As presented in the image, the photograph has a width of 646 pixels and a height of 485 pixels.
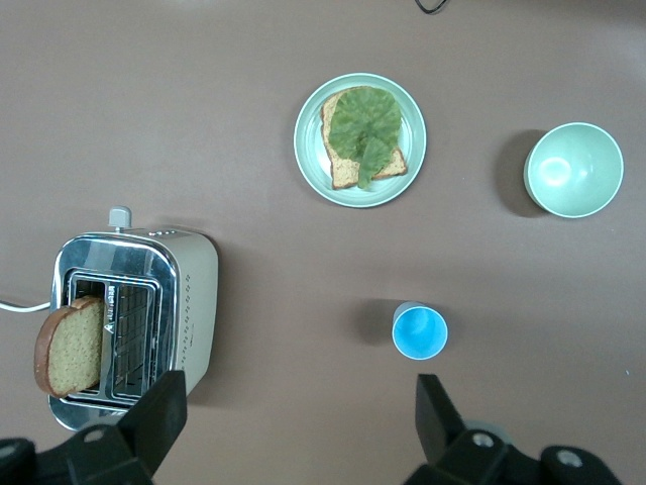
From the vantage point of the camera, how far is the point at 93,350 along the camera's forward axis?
18.37 inches

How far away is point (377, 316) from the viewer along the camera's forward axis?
0.64 meters

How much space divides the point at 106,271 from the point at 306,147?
1.069 ft

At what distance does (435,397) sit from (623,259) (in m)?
0.66

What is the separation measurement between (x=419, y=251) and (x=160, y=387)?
1.759ft

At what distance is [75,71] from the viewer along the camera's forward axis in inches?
24.23

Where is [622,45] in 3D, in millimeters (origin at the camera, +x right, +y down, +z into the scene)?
(451, -306, 593)

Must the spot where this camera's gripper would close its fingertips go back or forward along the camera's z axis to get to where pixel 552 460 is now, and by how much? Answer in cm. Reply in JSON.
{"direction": "back", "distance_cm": 6.9}

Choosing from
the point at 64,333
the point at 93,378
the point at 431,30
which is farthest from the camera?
the point at 431,30

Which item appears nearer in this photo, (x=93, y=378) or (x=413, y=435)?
(x=93, y=378)

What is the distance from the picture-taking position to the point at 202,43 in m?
0.61

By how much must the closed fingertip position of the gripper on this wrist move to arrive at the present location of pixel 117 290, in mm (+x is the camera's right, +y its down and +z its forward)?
(-238, -10, 298)

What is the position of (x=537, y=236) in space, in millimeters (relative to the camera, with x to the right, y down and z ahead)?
(337, -16, 620)

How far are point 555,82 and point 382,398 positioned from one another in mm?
572

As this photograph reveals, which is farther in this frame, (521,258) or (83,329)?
(521,258)

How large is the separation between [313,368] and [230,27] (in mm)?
558

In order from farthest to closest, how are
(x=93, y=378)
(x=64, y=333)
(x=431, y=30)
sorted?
(x=431, y=30) → (x=93, y=378) → (x=64, y=333)

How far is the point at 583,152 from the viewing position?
582 mm

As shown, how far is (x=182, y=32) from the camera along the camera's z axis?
607mm

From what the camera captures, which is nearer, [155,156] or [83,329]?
[83,329]

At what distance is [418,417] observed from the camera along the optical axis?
0.15 meters

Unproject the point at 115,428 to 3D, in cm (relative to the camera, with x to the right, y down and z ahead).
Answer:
(-6.0, 5.2, 11.0)

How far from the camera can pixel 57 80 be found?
2.024 feet

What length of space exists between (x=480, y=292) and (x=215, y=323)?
43.6 cm

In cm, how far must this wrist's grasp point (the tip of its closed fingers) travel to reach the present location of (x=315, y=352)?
49.4

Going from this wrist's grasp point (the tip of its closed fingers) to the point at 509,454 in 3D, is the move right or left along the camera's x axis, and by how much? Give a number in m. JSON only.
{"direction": "right", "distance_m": 0.058}

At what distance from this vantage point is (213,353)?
0.65 m
